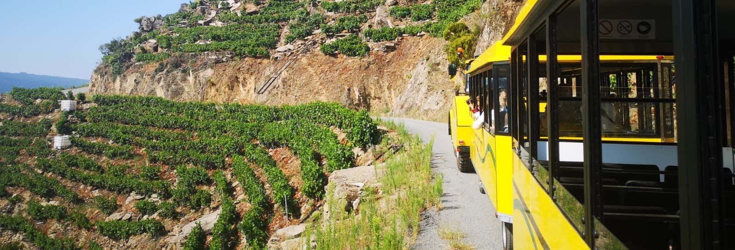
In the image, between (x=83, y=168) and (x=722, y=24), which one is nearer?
(x=722, y=24)

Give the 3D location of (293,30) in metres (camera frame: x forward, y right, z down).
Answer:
(56.53, -7.52, -9.60)

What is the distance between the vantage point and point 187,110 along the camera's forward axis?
145 ft

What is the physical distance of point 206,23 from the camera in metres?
70.3

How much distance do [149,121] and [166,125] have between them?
7.80 ft

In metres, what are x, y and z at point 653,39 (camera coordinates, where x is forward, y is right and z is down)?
(4.26, 2.19, -0.65)

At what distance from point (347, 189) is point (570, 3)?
1109 cm

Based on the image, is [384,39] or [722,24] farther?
[384,39]

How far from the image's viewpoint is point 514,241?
18.3 ft

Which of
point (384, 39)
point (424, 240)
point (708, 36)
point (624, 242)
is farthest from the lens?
point (384, 39)

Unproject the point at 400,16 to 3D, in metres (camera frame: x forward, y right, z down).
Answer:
(50.22, 3.00, -9.81)

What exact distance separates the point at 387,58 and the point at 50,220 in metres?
26.7

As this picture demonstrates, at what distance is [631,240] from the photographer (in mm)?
2938

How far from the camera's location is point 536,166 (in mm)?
4188

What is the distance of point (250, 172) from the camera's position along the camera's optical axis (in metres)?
24.8

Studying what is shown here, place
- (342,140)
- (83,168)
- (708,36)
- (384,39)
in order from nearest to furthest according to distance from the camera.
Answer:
(708,36), (342,140), (83,168), (384,39)

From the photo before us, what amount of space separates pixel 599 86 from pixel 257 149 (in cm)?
2673

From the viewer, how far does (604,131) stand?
17.2 ft

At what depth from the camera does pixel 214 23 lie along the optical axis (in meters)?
69.7

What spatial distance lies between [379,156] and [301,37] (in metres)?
37.3

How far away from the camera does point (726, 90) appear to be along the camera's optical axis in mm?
4594

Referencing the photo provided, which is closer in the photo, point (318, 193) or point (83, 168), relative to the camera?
point (318, 193)

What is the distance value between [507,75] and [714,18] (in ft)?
17.6
